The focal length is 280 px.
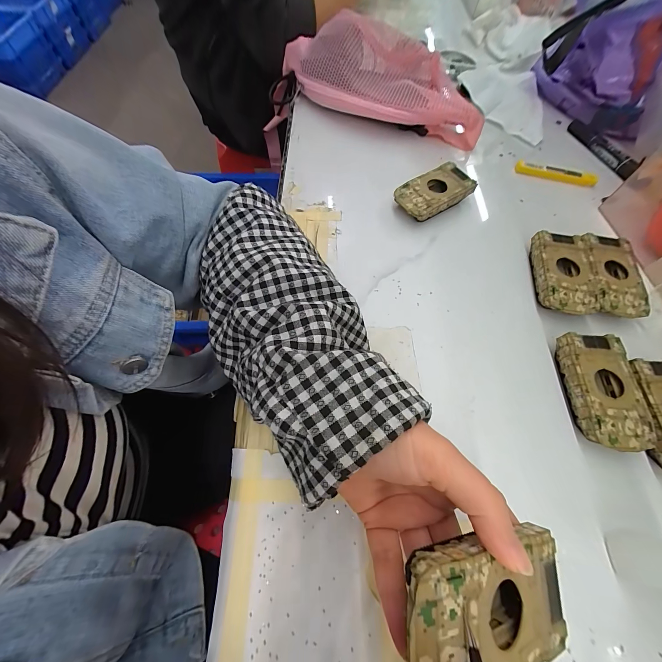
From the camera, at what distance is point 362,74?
39.5 cm

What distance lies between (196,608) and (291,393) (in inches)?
13.23

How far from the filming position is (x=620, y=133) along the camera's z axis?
16.25 inches

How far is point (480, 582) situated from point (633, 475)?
22.2 centimetres

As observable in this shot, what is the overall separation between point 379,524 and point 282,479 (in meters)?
0.082

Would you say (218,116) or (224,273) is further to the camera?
(218,116)

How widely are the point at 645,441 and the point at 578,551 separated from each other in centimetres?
10.1

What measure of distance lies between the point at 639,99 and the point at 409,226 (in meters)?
0.373

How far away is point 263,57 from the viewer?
1.506 feet

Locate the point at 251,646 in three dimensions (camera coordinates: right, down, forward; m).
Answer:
(-0.050, 0.199, 0.175)

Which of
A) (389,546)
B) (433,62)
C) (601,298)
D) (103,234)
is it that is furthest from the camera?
(433,62)

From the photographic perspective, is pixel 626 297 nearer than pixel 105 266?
No

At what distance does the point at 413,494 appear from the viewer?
0.555 ft

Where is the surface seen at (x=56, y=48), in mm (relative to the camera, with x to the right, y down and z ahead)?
(-1656, -1704, 1676)

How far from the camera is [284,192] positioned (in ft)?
1.150

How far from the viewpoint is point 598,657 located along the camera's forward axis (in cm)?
18.1

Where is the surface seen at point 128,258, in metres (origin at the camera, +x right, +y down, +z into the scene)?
(-0.140, -0.050, 0.192)

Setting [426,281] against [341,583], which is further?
[426,281]

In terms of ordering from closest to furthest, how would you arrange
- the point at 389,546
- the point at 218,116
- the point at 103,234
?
the point at 389,546 → the point at 103,234 → the point at 218,116

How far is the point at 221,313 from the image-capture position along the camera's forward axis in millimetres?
218

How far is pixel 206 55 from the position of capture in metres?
0.542

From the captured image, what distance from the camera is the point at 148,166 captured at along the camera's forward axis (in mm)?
194

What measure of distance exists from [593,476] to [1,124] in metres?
0.444
